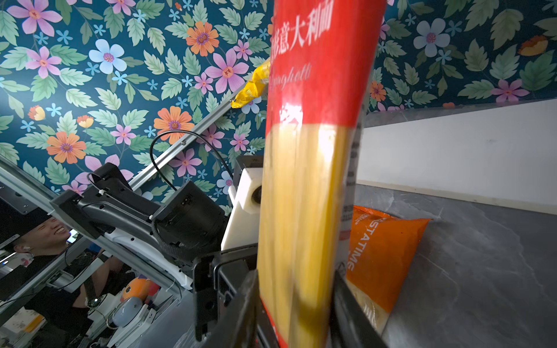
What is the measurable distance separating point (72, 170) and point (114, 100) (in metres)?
0.233

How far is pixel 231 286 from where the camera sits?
0.465ft

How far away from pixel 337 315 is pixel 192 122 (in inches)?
28.83

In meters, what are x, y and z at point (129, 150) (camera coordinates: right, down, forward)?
(-0.523, -0.054, 0.625)

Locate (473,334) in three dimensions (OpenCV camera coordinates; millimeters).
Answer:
(219, 190, 234)

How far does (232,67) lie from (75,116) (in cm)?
47.9

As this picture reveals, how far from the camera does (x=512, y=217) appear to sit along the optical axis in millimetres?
289

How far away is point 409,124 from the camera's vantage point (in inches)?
19.43

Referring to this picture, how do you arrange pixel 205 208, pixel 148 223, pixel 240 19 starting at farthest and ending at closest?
1. pixel 240 19
2. pixel 148 223
3. pixel 205 208

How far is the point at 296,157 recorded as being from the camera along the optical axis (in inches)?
3.36

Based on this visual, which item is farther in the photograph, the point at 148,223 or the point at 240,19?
the point at 240,19

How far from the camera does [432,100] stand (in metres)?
0.606

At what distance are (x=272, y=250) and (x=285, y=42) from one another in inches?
3.98

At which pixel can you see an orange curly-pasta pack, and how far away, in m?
[383, 256], 0.319 m

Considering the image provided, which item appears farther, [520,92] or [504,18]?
[520,92]

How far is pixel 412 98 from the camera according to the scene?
0.661m

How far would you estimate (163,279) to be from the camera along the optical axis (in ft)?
2.256

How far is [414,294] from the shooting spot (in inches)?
11.74
